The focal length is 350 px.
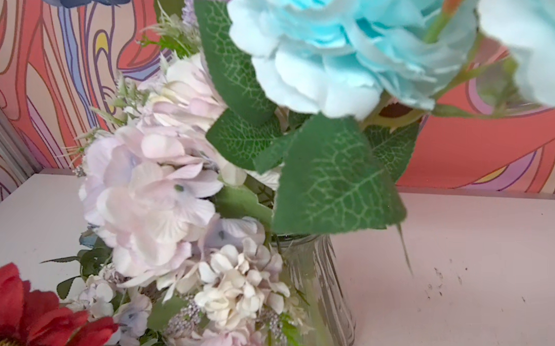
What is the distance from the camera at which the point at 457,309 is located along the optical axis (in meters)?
0.39

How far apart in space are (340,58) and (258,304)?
0.335 feet

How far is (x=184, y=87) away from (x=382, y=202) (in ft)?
0.35

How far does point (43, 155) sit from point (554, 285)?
0.96m

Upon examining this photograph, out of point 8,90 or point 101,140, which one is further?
point 8,90

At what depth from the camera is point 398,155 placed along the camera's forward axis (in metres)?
0.16

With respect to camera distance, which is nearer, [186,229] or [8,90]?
[186,229]

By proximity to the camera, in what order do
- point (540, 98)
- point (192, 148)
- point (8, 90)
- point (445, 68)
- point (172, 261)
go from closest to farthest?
point (540, 98)
point (445, 68)
point (172, 261)
point (192, 148)
point (8, 90)

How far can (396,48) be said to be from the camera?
0.09 meters

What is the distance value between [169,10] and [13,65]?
0.62 metres

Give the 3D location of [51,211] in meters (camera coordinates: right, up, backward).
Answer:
(-0.414, -0.072, -0.685)

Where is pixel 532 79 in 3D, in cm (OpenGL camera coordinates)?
(4.8, 1.7, -6.2)

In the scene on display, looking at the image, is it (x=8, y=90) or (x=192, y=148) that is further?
(x=8, y=90)

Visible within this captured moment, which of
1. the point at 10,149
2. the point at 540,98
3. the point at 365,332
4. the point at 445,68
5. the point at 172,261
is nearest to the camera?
the point at 540,98

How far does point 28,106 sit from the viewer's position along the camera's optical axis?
29.40 inches

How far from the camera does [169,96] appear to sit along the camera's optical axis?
16.8cm

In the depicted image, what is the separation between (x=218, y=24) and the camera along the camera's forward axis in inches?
5.36

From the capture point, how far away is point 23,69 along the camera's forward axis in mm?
699

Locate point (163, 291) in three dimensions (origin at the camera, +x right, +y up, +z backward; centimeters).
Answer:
(-6.3, -6.3, -19.6)

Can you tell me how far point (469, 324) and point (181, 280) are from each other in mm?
360

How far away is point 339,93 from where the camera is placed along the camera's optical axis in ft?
0.31

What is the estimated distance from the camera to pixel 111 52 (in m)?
0.63

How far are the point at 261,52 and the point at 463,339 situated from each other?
393 mm
